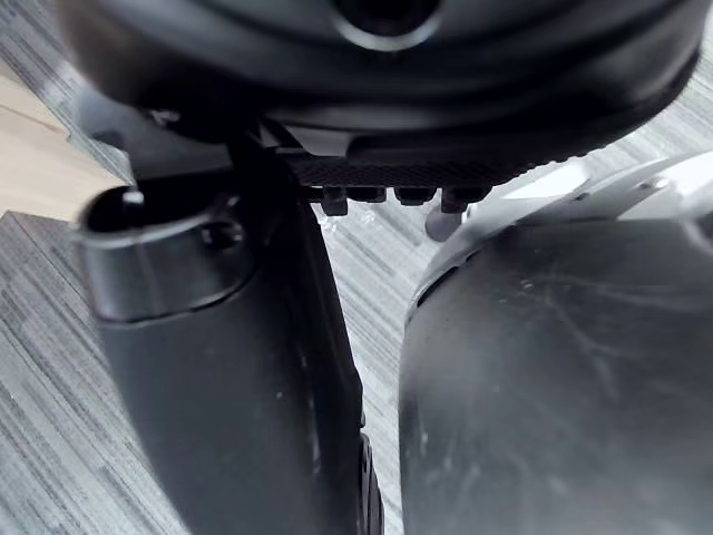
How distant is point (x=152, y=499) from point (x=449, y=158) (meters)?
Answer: 0.836 metres.
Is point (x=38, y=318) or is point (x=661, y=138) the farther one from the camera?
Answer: Point (x=38, y=318).
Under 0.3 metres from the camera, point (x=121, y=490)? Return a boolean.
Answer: False
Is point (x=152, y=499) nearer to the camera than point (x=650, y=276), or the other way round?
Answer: Point (x=650, y=276).
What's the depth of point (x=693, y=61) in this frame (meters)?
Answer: 0.052 metres.
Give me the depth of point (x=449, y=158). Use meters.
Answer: 0.062 metres.
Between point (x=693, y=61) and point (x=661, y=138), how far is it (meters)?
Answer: 0.661 metres.
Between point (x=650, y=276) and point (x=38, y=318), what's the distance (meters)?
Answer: 0.986 metres.
